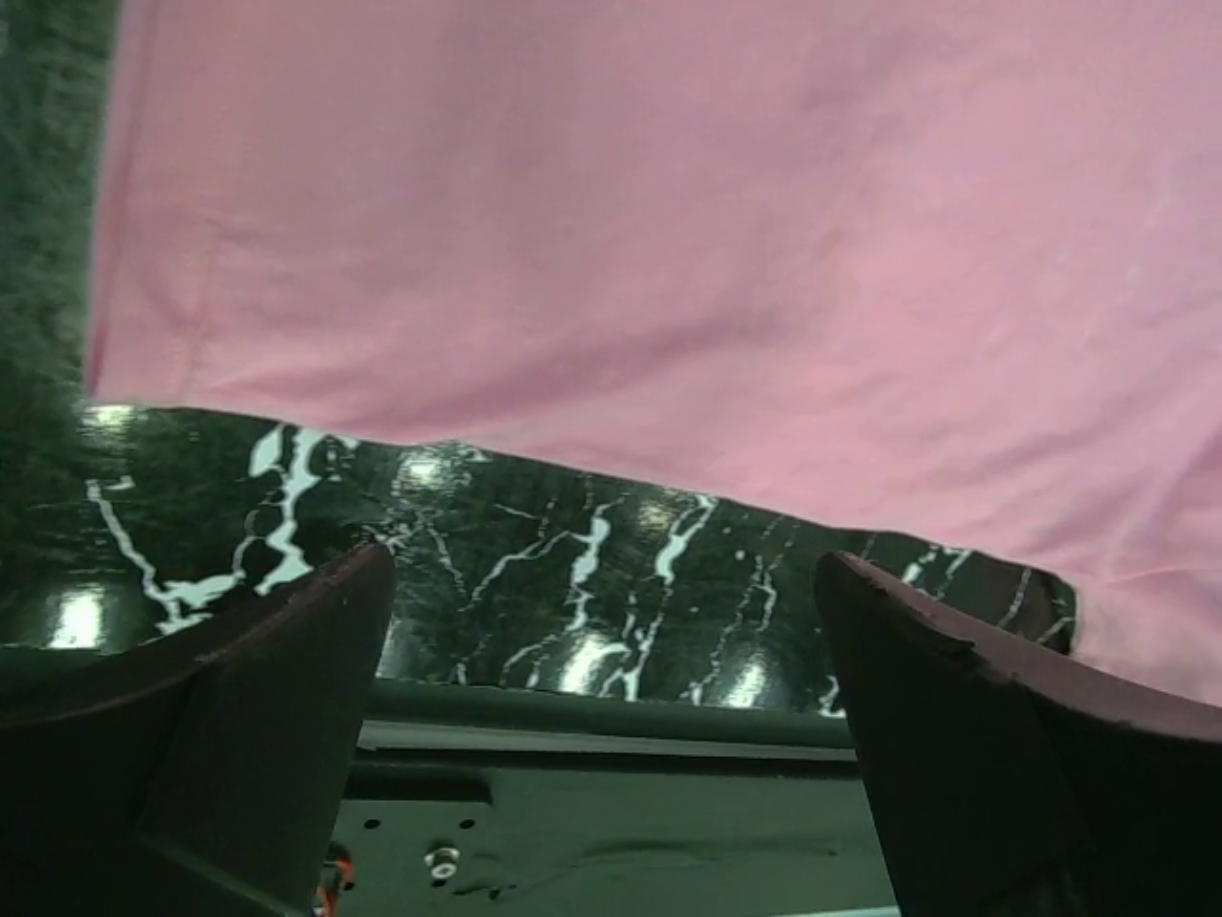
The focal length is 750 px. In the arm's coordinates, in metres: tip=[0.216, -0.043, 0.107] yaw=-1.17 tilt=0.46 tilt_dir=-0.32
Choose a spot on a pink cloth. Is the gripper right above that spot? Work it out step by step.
Pink cloth: pixel (833, 262)
Where the gripper would land: (511, 380)
Gap right in the image ~ 0.108 m
Gap up in the image ~ 0.029 m
Image right, in the arm's axes = (cos(yaw), sin(yaw)) = (cos(-1.17), sin(-1.17)) = (0.390, -0.921)
Image up, in the arm's axes = (-sin(yaw), cos(yaw)) = (0.921, 0.390)
Move = gap right * image right + gap up * image up = 0.108 * (0.390, -0.921) + 0.029 * (0.921, 0.390) = (0.069, -0.088) m
Goal = tip + move = (0.216, -0.043) + (0.069, -0.088) = (0.285, -0.131) m
Distance to move = sqrt(0.069**2 + (-0.088)**2) = 0.112 m
Lined up (within 0.02 m)? 0.112 >= 0.02, so no
